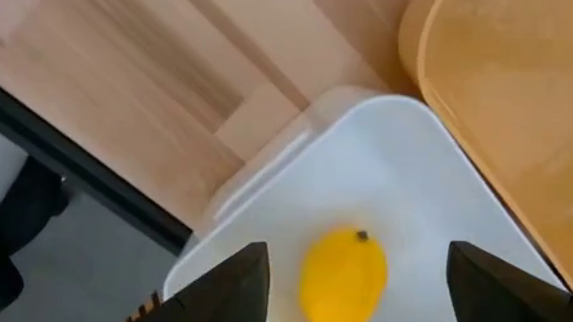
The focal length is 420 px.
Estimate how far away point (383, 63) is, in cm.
22.8
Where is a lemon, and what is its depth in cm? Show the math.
Pixel: (342, 277)
Edge pixels: (298, 280), (386, 280)
Apparent size = 386 - 298 = 88 px
True size ~ 5.2 cm
Depth = focal length * true size / apparent size = 420 * 5.2 / 88 = 24.8 cm
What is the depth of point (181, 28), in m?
0.21
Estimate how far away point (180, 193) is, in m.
0.25
